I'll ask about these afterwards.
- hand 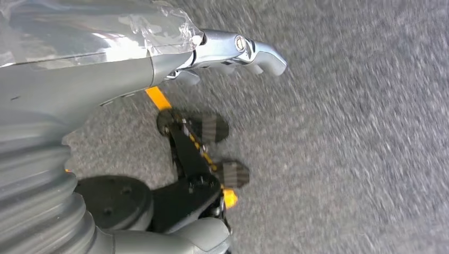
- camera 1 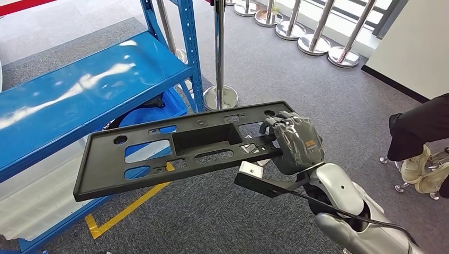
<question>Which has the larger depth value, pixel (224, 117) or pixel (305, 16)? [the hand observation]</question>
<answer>pixel (224, 117)</answer>
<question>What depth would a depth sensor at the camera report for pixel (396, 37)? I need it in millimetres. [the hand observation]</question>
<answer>518 millimeters</answer>
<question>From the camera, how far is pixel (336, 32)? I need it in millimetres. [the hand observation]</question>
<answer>542 millimeters</answer>
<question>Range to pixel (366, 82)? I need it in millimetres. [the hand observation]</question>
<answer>570 millimeters</answer>
